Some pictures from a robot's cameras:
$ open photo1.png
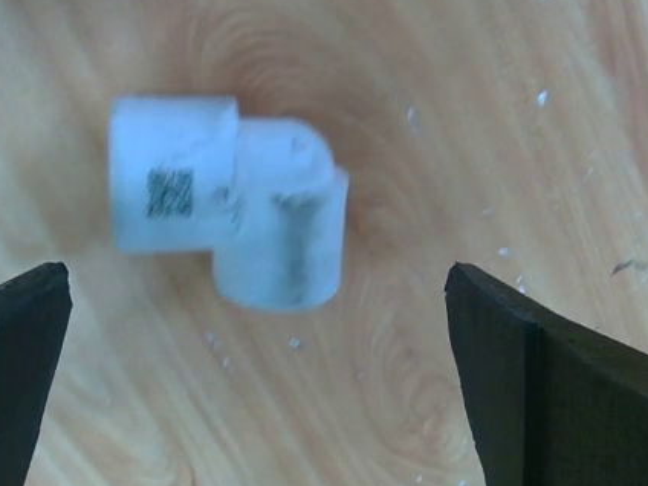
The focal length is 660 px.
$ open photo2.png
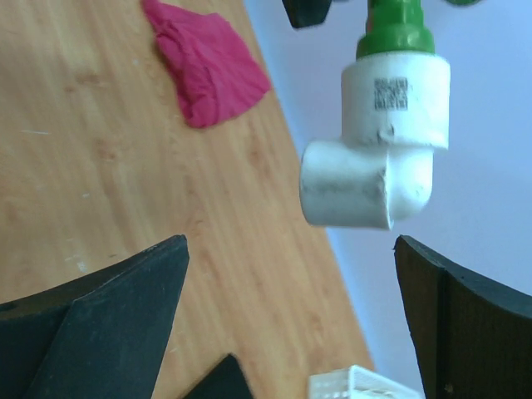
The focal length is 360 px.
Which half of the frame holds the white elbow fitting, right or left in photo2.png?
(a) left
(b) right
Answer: b
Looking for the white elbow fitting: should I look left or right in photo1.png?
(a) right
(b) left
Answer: b
